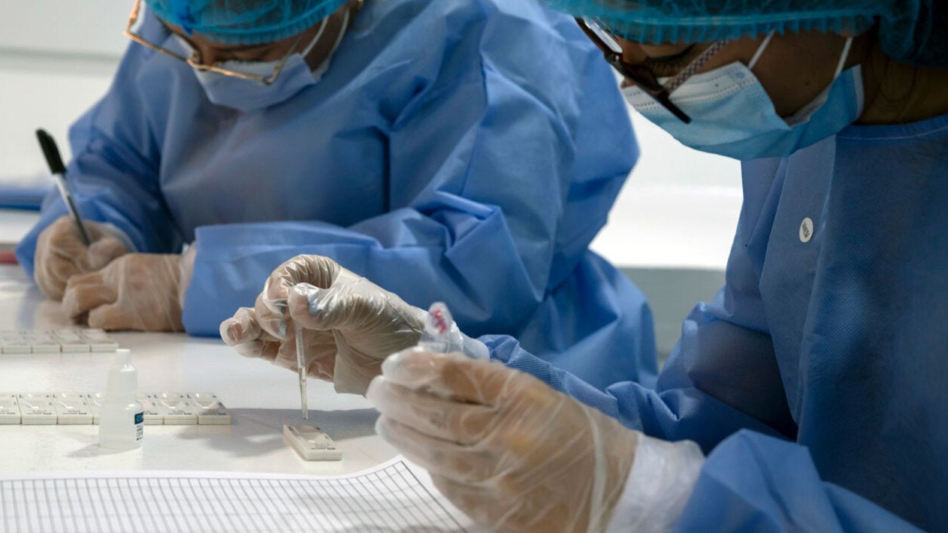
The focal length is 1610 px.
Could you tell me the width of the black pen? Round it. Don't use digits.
One centimetre

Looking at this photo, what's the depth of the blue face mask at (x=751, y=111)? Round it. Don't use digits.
Ninety-one centimetres

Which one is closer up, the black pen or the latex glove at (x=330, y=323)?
The latex glove

